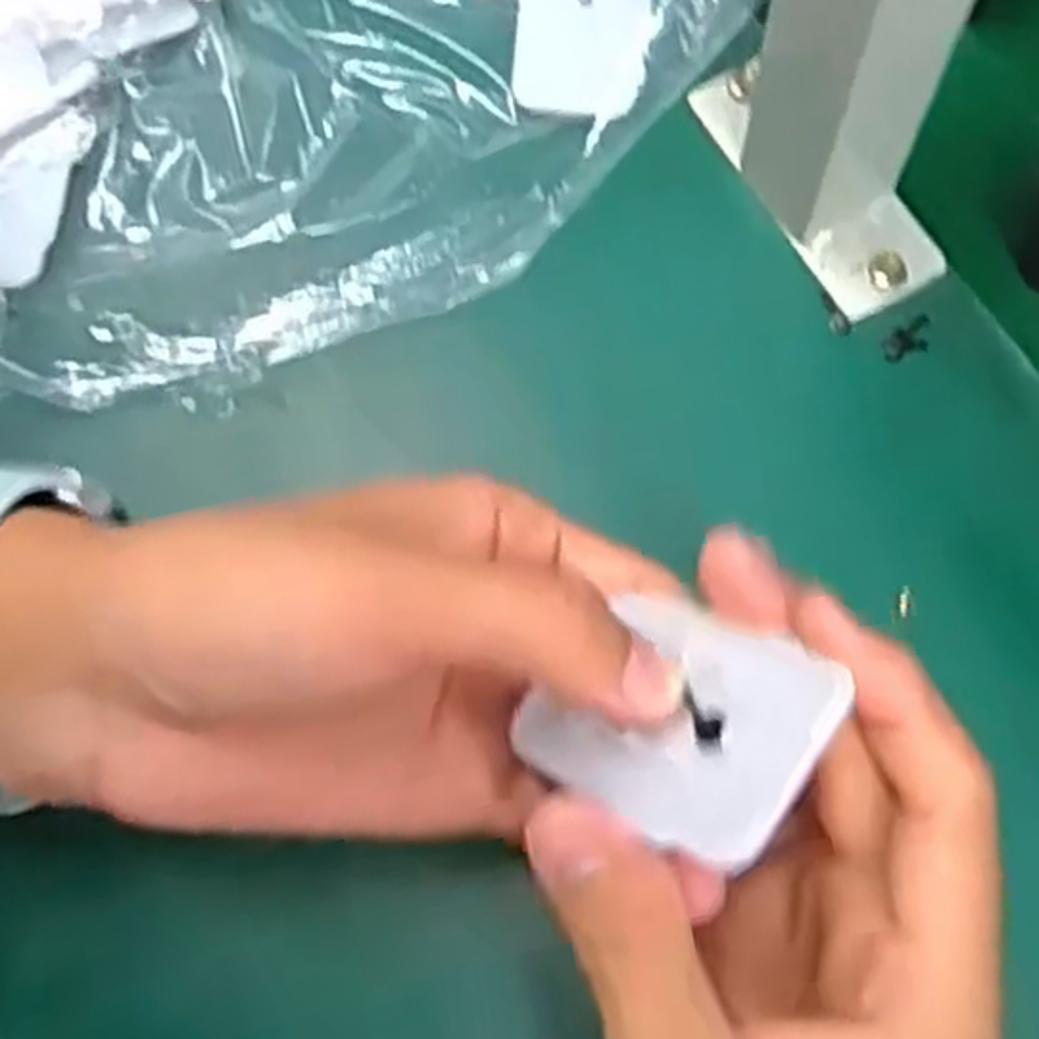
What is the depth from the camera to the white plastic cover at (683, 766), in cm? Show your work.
Edges: (526, 693), (774, 839)
Actual span parallel to the image plane ≈ 5.5 cm
Apparent span = √((774 - 526)² + (839 - 693)²) = 288 px
Focal length ≈ 1270 px
Depth = focal length · actual span / apparent span = 1270 · 5.5 / 288 = 24.3 cm
